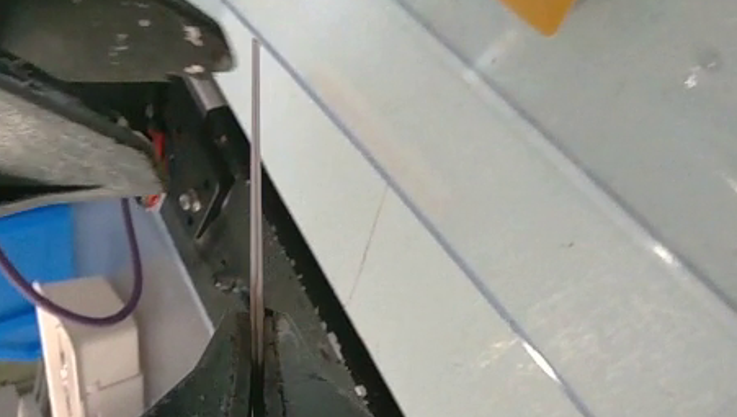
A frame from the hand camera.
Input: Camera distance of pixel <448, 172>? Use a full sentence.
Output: The estimated depth of pixel <448, 172> from the camera is 26.6 cm.
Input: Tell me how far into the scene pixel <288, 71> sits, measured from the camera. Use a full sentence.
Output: From the look of it, pixel <288, 71> is 32.8 cm from the camera.
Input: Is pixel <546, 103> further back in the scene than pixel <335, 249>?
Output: Nope.
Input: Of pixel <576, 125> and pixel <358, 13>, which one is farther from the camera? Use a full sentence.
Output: Looking at pixel <358, 13> and pixel <576, 125>, the one further back is pixel <358, 13>.
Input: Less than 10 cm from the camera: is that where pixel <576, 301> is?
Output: Nope.
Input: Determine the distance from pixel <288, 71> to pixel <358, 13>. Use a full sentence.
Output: Measured point to point, pixel <288, 71> and pixel <358, 13> are 5.8 cm apart.
